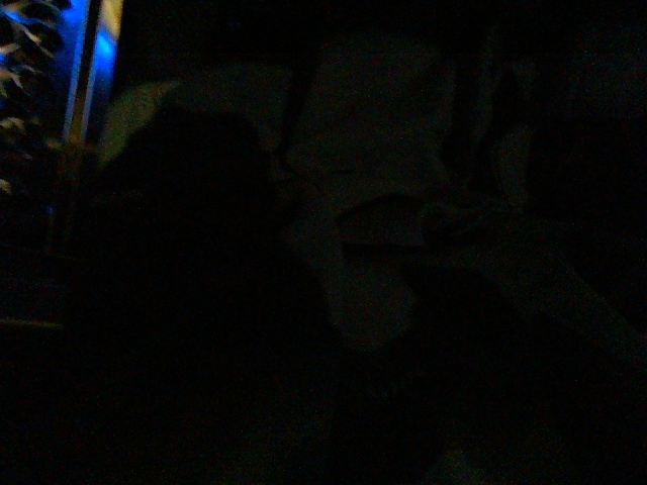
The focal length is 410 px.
**Question:** What is the depth value of the surface at (592, 378)? A rough figure will do. Tell me briefly.
**Answer:** Estimated at 3 inches.

**Question:** I want to know how far the surface at (480, 169) is from the camera. A rough figure will do. Tell me briefly.
**Answer:** About 7 inches from the camera.

**Question:** So how far is the surface at (162, 122) from the surface at (480, 169)? A rough figure will do. Tell me briefly.
**Answer:** Close to 6 inches.

**Question:** For this image, is the surface at (495, 193) less than 4 inches away from the camera?
**Answer:** No

**Question:** For this image, determine the depth of the surface at (162, 122). A rough figure will do. Answer in a sentence.
**Answer:** The camera is 7 inches from the surface at (162, 122).

**Question:** I'd like the distance from the camera to the surface at (462, 204). A rough figure will do. Answer in a sentence.
**Answer:** It's 7 inches away.

**Question:** the depth at the surface at (295, 188)? A rough figure will do. Tell me briefly.
**Answer:** Close to 6 inches.

